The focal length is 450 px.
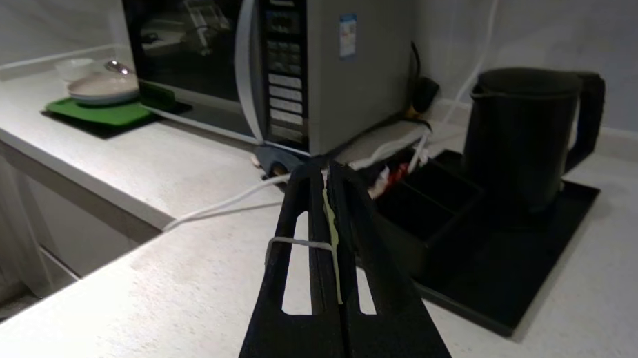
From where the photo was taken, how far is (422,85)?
95.0 centimetres

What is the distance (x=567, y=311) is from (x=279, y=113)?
0.48 m

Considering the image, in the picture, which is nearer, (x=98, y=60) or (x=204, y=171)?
(x=204, y=171)

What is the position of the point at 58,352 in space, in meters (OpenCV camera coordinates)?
(-0.259, 0.172, 0.418)

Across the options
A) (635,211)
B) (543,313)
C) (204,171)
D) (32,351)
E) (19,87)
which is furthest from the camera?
(19,87)

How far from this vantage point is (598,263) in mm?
550

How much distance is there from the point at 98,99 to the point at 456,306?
3.038ft

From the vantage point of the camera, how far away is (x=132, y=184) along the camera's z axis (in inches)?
29.30

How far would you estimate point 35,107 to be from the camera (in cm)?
113.5

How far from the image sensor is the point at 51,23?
1.45m

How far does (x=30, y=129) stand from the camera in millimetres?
998

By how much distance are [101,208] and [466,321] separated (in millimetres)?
714

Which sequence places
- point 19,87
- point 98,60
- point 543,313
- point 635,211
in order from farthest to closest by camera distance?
point 98,60 → point 19,87 → point 635,211 → point 543,313

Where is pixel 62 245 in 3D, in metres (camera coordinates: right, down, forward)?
(-0.679, 0.176, 1.130)

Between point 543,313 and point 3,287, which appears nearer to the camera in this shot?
point 543,313

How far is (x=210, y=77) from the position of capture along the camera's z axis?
81.2 centimetres

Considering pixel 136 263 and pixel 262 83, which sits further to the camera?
pixel 262 83

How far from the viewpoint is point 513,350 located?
1.417ft

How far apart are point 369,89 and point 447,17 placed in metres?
0.21

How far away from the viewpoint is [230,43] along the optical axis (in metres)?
0.74

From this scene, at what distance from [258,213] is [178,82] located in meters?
0.38

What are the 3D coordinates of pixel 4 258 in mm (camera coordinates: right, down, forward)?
(-1170, 295, 1566)

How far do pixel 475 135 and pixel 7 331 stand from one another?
592 millimetres
